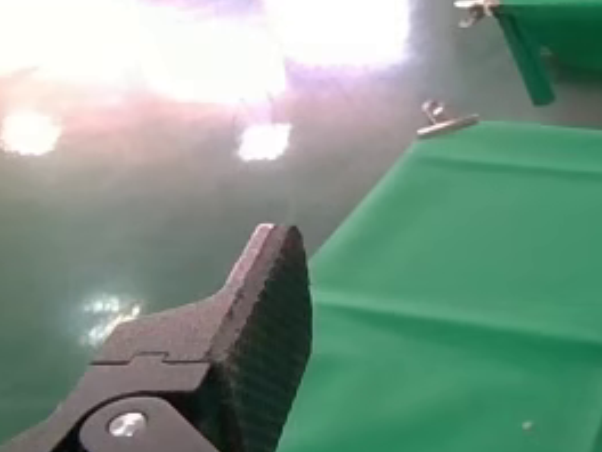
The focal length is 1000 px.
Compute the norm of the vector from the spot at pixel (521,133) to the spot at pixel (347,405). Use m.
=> It comes to 0.447 metres.
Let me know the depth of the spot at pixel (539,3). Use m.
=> 1.254 metres.
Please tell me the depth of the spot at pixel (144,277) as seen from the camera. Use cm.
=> That's 145.5 centimetres.
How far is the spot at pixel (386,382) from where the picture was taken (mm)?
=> Somewhere near 808 millimetres.
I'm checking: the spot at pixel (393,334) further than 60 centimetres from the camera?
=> Yes.
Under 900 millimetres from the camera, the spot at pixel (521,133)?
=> No.
